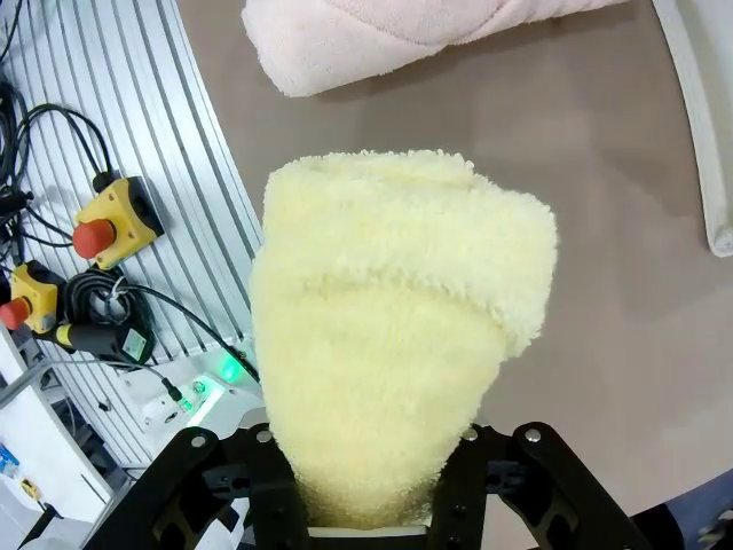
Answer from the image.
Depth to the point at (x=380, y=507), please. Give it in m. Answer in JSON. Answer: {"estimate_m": 0.095}
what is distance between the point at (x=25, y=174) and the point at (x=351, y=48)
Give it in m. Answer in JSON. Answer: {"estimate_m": 0.541}
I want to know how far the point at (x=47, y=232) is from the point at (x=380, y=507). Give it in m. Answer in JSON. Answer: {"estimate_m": 0.595}
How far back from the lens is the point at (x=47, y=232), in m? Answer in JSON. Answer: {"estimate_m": 0.458}
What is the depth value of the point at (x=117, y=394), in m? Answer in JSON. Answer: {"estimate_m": 0.543}
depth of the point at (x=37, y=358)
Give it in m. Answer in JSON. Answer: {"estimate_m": 0.531}
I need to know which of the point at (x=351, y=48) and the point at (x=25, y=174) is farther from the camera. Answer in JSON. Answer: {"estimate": "point at (x=25, y=174)"}
